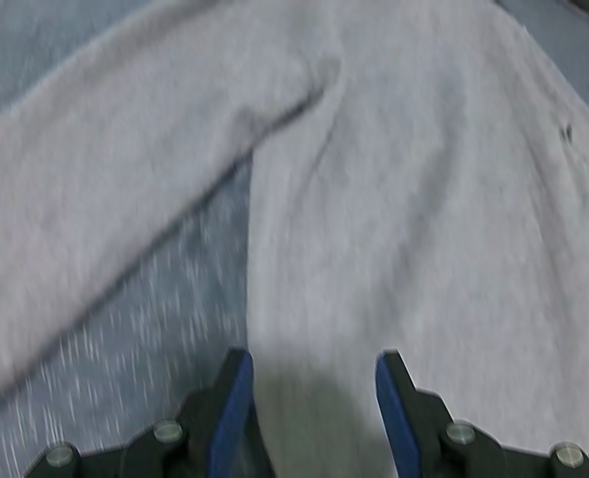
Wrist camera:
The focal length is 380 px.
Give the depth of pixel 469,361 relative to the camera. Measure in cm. Seen from the camera, pixel 469,361 lies at a depth of 22.6 cm.
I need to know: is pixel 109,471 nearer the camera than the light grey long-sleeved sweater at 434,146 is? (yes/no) yes
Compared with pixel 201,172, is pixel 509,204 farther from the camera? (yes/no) yes
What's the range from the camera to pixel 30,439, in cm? In this image, the depth of pixel 30,439 is roughly 14.5 cm.
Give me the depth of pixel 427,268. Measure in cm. In this image, the depth of pixel 427,268 is roughly 24.9 cm.
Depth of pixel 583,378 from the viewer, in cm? Looking through the camera, pixel 583,378 is about 24.3 cm away.
